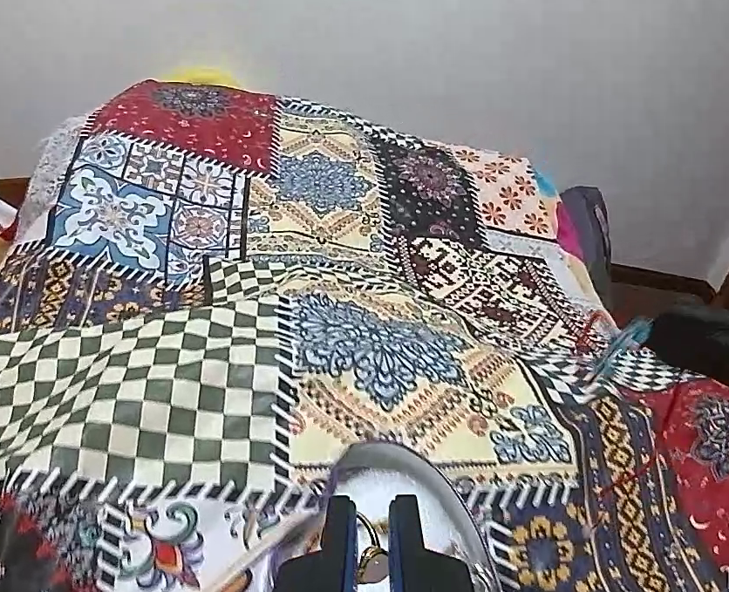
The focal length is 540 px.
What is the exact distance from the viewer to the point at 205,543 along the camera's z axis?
0.724ft

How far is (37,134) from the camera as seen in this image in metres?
1.27

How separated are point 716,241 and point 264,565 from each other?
2370 millimetres

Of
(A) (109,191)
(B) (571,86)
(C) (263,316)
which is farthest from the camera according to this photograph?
(B) (571,86)

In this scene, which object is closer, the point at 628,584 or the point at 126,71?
the point at 628,584

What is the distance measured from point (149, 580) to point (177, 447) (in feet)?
0.24

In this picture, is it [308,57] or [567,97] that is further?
[567,97]

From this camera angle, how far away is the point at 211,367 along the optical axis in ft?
0.94

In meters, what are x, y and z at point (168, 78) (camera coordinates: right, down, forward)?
(-0.519, -0.598, 1.291)

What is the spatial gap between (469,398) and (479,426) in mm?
21

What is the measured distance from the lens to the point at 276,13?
1256mm

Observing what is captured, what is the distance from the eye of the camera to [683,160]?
170.0cm

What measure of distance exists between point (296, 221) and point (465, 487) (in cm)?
41.6

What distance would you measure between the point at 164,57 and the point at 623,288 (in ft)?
5.79

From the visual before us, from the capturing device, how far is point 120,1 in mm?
1136

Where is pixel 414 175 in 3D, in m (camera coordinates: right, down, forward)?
(0.069, -0.170, 0.740)

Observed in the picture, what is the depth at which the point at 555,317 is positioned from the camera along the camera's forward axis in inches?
24.18

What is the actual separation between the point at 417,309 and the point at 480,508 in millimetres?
211

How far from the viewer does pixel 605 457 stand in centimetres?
31.2

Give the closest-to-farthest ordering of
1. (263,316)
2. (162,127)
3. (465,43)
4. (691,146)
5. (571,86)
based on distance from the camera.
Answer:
1. (263,316)
2. (162,127)
3. (465,43)
4. (571,86)
5. (691,146)

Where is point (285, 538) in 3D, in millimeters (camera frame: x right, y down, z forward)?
(-38, 113, 232)

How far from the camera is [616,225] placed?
6.009 feet

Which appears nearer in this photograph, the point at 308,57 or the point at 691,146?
the point at 308,57
